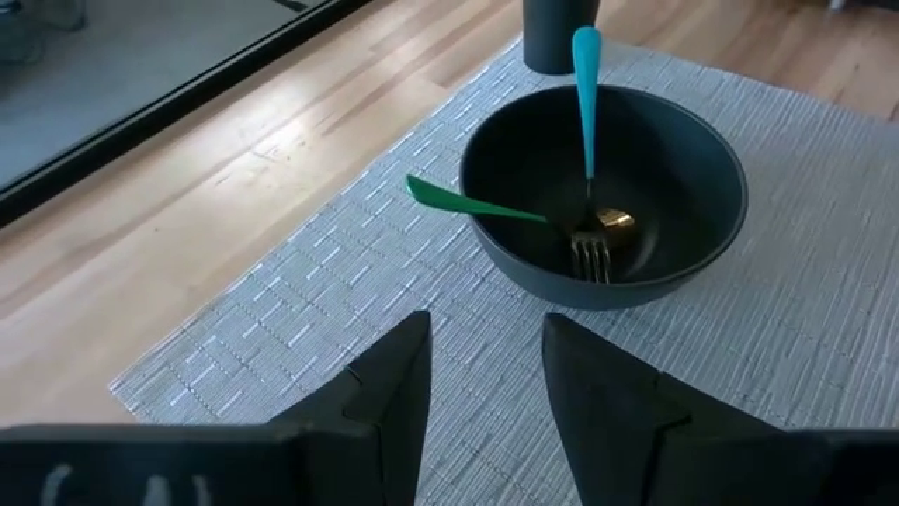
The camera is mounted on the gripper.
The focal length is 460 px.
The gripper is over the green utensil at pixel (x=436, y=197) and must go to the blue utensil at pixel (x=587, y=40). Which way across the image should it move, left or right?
Right.
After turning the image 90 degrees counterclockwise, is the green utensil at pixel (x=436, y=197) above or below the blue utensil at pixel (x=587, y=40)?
Below.
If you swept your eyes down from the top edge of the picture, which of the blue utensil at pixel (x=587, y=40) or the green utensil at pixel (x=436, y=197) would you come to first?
The blue utensil.
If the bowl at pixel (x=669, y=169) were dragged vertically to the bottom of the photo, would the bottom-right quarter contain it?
Yes.
